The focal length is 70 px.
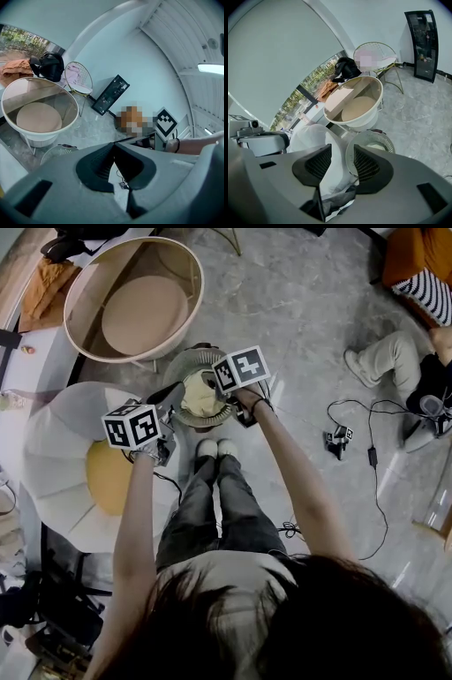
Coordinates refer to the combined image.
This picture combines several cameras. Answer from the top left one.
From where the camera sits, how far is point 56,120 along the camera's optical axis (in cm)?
58.8

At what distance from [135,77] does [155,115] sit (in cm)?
200.4

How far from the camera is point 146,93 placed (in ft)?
6.37

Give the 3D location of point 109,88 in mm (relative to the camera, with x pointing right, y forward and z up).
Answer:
(-59, 1516, 559)

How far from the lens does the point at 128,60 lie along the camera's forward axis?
61.39 inches

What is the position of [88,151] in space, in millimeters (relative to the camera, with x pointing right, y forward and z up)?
(-30, 76, -51)

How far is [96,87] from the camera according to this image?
6.236 feet

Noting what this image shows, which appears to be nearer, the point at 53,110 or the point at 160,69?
the point at 53,110

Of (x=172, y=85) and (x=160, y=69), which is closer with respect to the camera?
(x=160, y=69)

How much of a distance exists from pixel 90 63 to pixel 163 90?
99.17 inches

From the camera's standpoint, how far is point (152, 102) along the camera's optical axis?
2.05 m

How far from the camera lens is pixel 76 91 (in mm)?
793

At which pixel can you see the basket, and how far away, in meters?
(58, 152), 0.380 meters

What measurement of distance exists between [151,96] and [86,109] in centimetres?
203.6

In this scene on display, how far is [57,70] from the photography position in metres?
0.57

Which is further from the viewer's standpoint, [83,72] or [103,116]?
[103,116]

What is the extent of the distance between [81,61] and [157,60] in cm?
221.4

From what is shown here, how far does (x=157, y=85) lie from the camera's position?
181.3 cm
